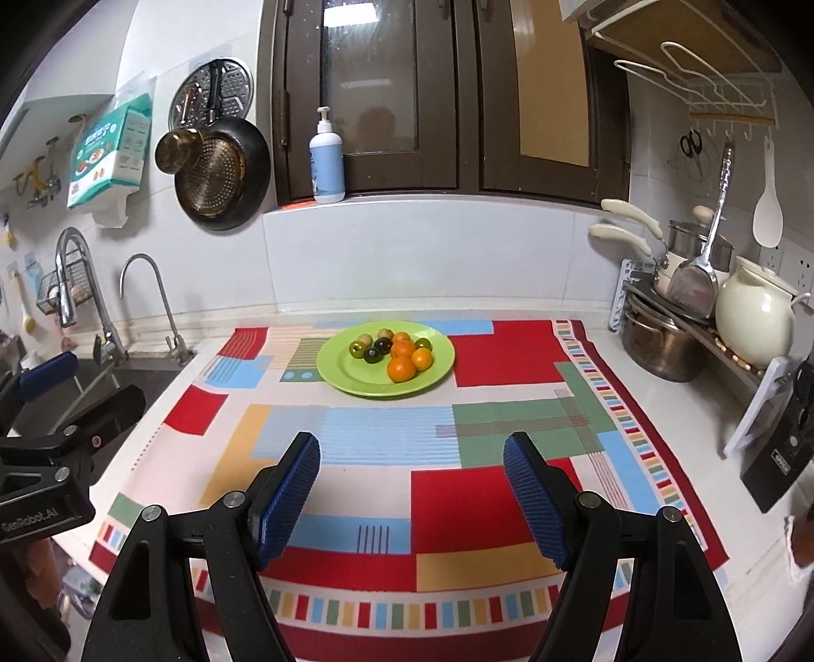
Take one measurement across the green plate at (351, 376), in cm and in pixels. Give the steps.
Real span: about 21.8 cm
Opposite edges: (317, 361), (454, 356)
Apparent span = sqrt((454 - 317)^2 + (361 - 356)^2) = 137 px
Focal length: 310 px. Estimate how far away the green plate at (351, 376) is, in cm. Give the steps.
Depth = focal length * real span / apparent span = 310 * 21.8 / 137 = 49.3 cm
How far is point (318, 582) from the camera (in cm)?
20.9
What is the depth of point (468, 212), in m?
0.51
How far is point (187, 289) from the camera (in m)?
0.57
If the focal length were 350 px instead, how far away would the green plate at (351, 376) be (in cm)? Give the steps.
Depth = focal length * real span / apparent span = 350 * 21.8 / 137 = 55.7 cm
